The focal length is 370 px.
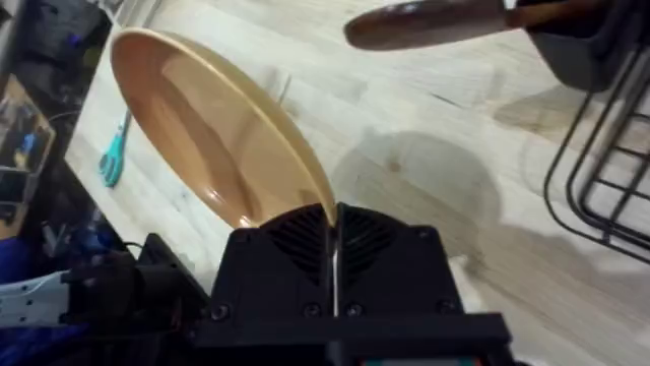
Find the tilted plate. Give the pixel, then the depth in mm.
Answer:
[219, 137], 221 mm

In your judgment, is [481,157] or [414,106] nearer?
[481,157]

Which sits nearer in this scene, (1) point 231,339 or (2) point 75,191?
(1) point 231,339

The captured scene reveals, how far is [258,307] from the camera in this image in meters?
0.119

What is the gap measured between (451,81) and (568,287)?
214 mm

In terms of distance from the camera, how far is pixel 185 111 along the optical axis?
0.218 m

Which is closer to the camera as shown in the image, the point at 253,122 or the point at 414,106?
the point at 253,122

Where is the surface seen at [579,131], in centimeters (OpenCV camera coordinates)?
(20.9, -3.8, 31.0)

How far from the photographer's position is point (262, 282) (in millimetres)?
131

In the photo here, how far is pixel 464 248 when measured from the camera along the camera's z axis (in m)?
0.350

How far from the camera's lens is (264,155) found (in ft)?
0.688

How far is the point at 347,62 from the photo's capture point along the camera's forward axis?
45.5 centimetres

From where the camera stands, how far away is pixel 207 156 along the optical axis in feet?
0.763

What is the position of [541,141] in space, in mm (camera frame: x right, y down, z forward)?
(186, -31, 325)

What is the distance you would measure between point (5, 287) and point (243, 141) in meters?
0.403

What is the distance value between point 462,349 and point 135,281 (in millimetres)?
481

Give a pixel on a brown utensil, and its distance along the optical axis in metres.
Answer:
[437, 23], 0.155 metres

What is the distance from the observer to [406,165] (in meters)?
0.394

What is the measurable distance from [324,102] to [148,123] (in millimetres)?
268
